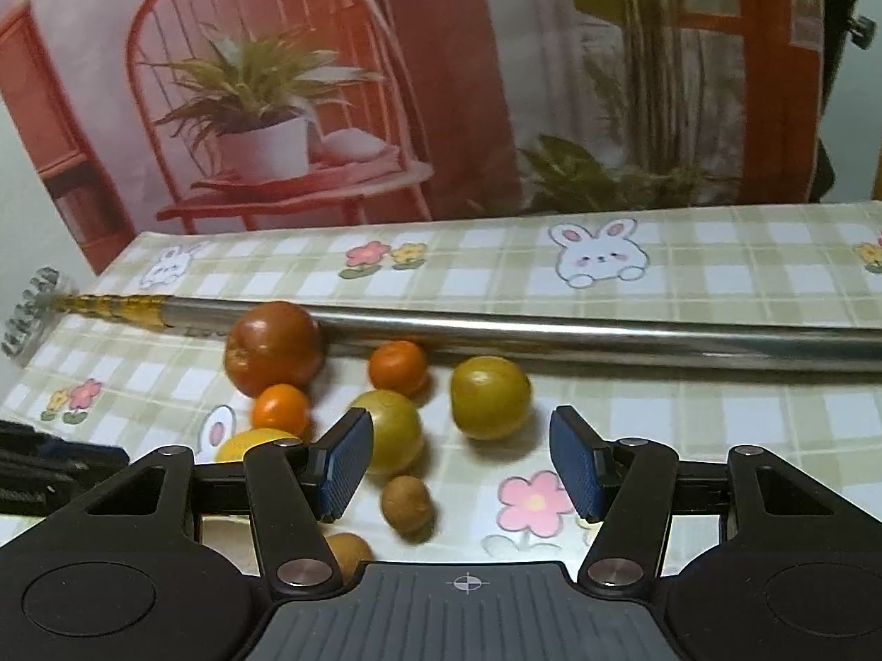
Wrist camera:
### Before I pick it up, is the lemon at (491, 391) wider than 8 centimetres? Yes or no?
no

### Depth to the lemon at (491, 391), please. A rough figure will do. Reply in plain English.
The lemon at (491, 391) sits 27 centimetres from the camera.

